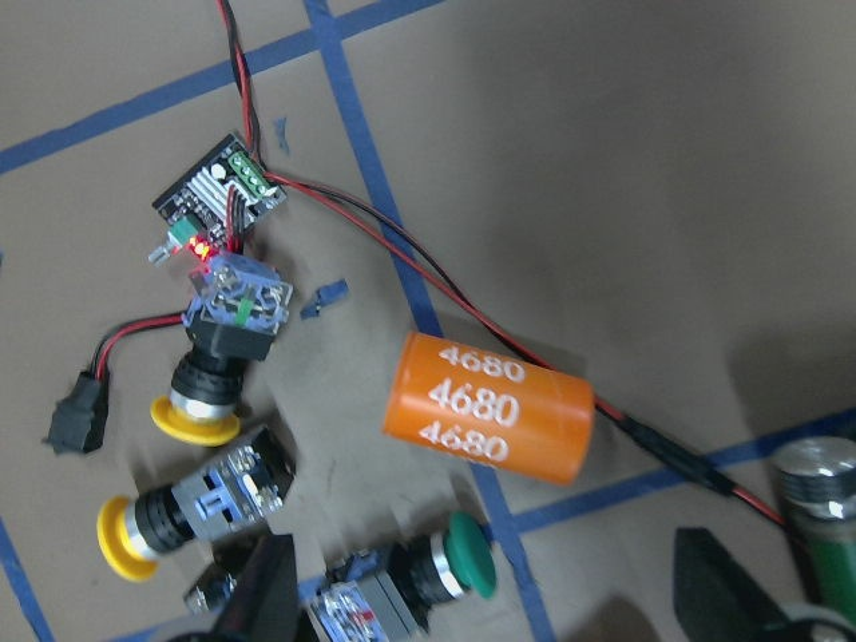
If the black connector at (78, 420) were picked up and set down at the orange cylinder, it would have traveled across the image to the right.
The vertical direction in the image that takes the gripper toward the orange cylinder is up.
